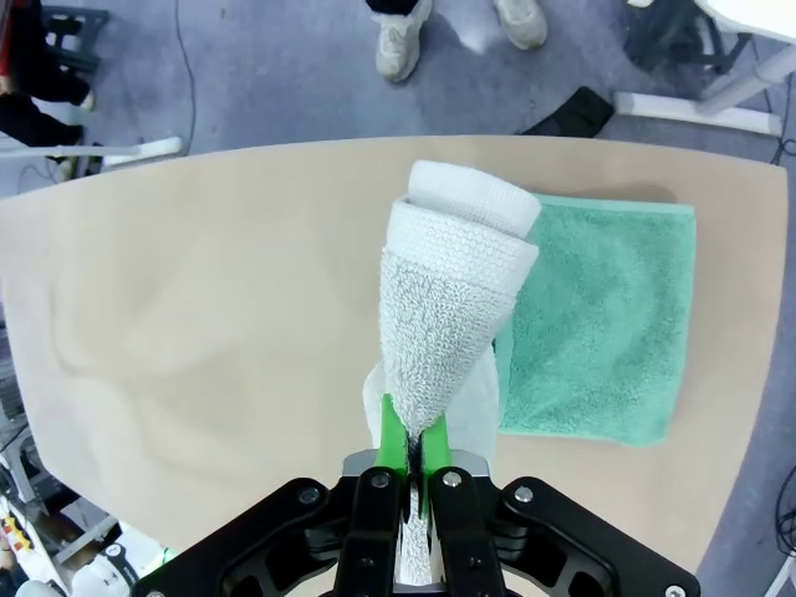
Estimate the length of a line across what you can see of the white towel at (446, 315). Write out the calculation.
Actual size ≈ 7.7 cm
Endpoints: (424, 429), (476, 170)
Size in the image = √((476 − 424)² + (429 − 170)²) = 264 px
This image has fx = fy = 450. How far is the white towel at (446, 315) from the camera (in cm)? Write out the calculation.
Distance = focal length × actual size / size in the image = 450 × 7.7 / 264 = 13.1 cm
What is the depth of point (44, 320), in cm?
60.8
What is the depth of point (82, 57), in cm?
149.9
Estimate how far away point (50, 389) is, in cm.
64.9
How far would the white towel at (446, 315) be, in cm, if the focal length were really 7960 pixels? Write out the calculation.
Distance = focal length × actual size / size in the image = 7960 × 7.7 / 264 = 232.2 cm
